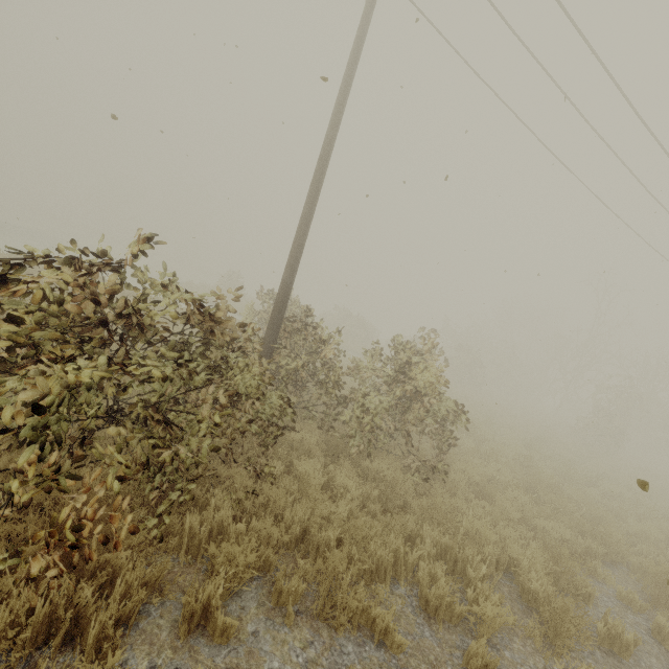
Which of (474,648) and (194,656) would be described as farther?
(474,648)

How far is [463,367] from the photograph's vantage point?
26.8 m

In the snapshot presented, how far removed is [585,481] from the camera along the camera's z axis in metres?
11.9

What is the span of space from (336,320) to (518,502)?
28.1m

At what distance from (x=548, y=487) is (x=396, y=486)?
6.02 meters

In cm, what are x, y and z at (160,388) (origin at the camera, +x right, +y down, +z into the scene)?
(-165, 51, 317)

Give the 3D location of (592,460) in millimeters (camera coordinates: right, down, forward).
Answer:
(11928, 5831, 15484)

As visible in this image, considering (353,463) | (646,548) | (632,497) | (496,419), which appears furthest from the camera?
(496,419)

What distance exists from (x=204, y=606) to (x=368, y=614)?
5.33 feet

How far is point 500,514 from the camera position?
252 inches

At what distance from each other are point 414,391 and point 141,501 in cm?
538

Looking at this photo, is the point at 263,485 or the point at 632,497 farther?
the point at 632,497

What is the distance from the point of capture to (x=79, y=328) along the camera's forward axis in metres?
3.11

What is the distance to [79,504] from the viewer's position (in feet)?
8.77

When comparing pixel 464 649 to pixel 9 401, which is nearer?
pixel 9 401

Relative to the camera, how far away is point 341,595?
3223 millimetres

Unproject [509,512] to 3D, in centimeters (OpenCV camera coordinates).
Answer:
(343, 349, 655)

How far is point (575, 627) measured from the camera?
13.1 feet

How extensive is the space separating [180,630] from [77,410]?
1.91m

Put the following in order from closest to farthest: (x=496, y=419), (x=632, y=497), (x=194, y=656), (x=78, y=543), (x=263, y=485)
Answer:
(x=78, y=543), (x=194, y=656), (x=263, y=485), (x=632, y=497), (x=496, y=419)

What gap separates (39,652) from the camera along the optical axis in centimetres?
230

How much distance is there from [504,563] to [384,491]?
2042mm

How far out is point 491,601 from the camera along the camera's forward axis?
4.02 m
